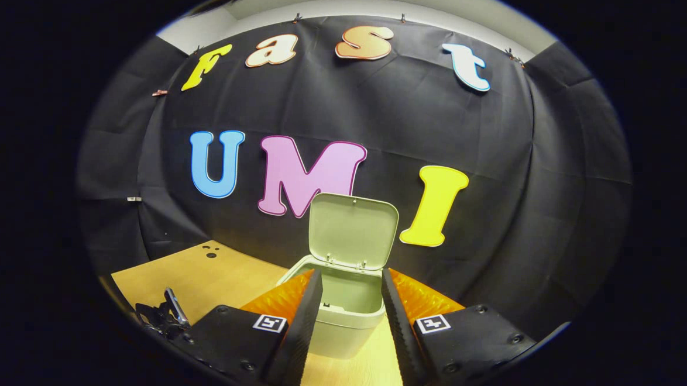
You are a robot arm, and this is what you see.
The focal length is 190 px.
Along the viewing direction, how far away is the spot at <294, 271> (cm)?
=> 37.1 cm
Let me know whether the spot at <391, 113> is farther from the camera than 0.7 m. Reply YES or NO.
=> NO
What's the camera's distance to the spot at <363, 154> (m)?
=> 0.526 m
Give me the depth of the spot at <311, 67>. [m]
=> 0.494 m
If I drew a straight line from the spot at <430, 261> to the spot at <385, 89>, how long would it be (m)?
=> 0.673 m
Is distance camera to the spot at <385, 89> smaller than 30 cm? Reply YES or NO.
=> NO
